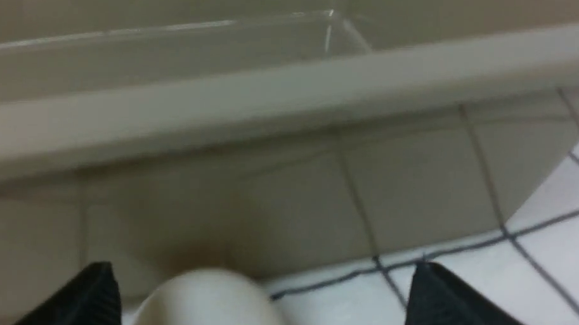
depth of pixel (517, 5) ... 0.194m
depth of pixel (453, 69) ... 0.101m
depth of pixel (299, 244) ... 0.161m
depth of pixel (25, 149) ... 0.080m
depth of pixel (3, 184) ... 0.096m
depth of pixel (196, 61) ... 0.259m
